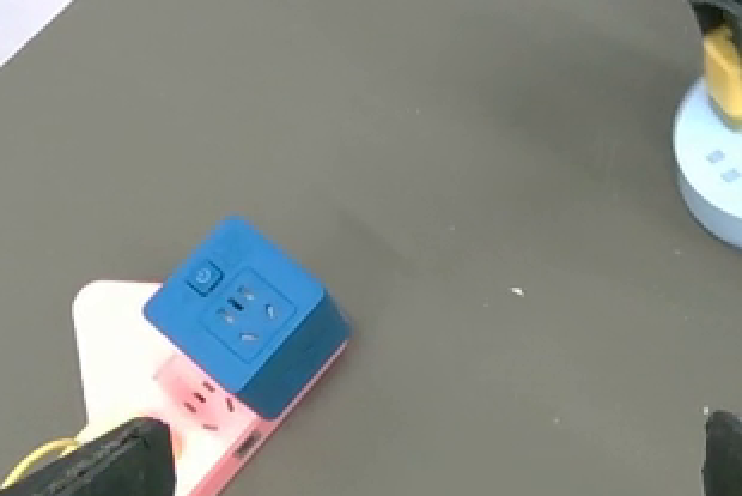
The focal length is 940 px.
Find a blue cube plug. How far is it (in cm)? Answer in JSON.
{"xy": [238, 305], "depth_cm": 39.3}
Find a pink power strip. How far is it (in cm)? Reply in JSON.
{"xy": [137, 374], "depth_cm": 44.6}
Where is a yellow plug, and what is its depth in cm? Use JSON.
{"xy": [733, 94], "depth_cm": 41.4}
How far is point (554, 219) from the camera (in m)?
0.47
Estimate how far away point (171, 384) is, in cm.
44.4
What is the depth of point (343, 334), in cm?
43.6
